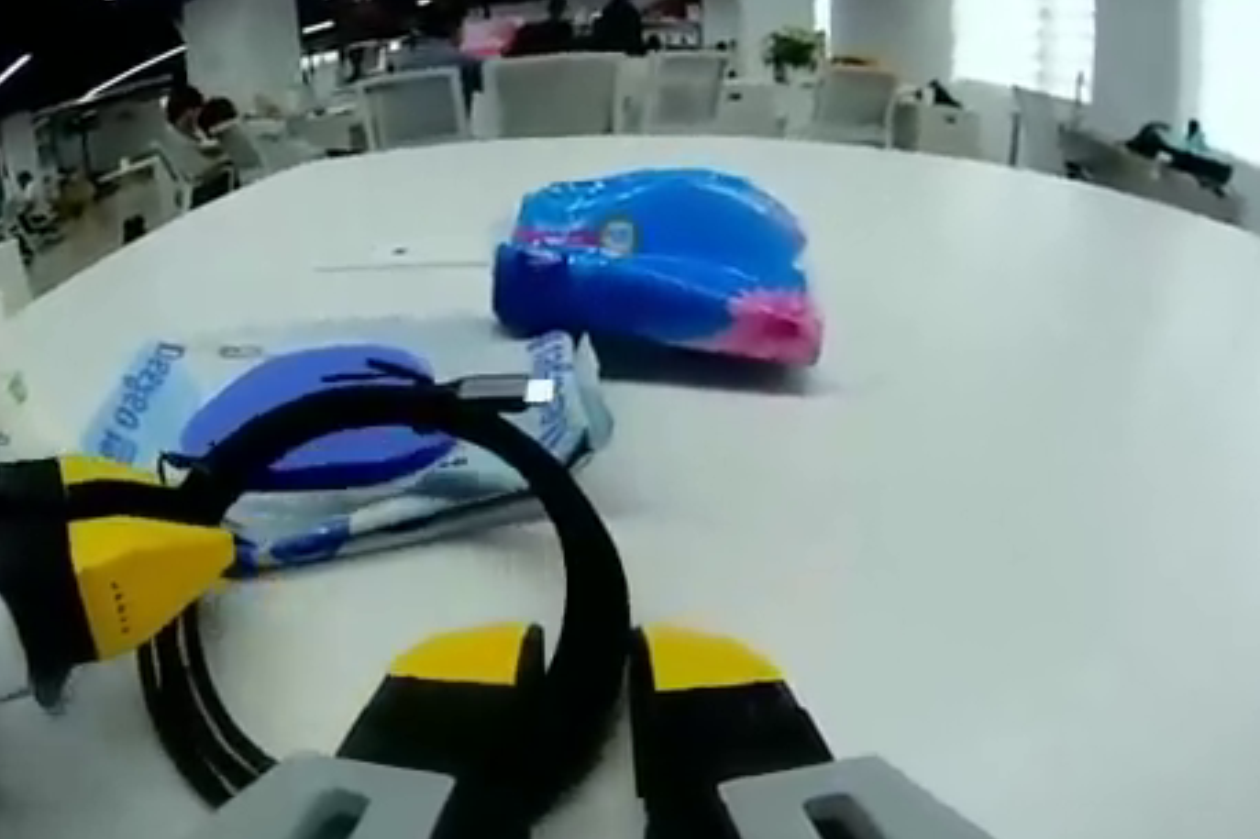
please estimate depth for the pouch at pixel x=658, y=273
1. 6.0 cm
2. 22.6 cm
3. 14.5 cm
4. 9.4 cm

2.

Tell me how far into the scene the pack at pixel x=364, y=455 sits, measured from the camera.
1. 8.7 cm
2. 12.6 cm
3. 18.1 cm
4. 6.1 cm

3.

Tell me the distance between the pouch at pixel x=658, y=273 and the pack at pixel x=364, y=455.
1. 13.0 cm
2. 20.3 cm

1.

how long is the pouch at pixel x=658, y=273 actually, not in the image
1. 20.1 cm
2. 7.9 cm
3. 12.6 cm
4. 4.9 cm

3.

